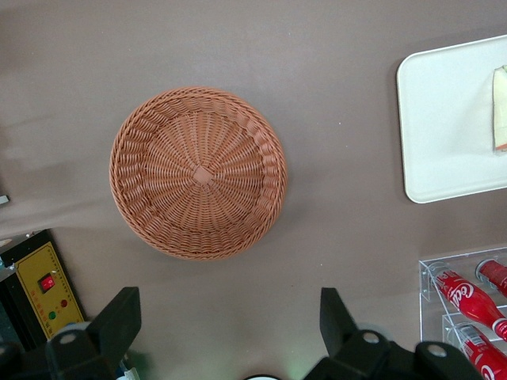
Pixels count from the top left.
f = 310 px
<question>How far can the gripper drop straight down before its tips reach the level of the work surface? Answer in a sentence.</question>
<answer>The drop is 41.0cm.</answer>
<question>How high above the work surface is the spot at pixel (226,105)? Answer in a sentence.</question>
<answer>Its height is 4.1cm.</answer>
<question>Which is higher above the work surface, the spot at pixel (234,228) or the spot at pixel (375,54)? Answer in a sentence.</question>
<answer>It's the spot at pixel (234,228).</answer>
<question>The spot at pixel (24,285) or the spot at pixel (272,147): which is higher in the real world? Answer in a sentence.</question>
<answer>It's the spot at pixel (24,285).</answer>
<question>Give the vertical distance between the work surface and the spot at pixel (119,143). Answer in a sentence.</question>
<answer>It's 5.5cm up.</answer>
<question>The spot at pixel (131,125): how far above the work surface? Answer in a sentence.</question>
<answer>It's 5.2cm up.</answer>
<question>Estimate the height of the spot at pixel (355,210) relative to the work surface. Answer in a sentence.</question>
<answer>Its height is 0.0cm.</answer>
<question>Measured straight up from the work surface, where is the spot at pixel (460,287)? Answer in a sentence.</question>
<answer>It's 8.6cm up.</answer>
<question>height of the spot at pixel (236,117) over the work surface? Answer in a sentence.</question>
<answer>Its height is 2.6cm.</answer>
